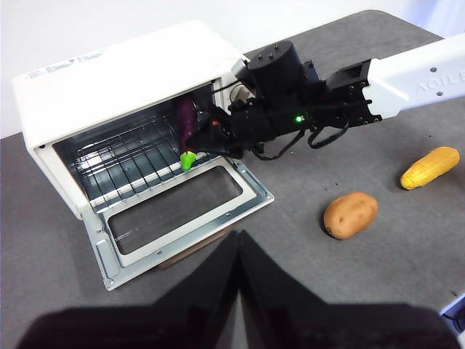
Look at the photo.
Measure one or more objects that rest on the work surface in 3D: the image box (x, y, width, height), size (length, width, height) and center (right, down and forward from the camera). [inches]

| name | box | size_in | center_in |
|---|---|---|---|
| brown potato | [324, 192, 54, 47] | [3.4, 2.1, 2.3] | [7.4, 2.9, 21.0] |
| yellow corn cob | [400, 146, 60, 44] | [4.7, 1.6, 1.6] | [14.0, -0.2, 23.5] |

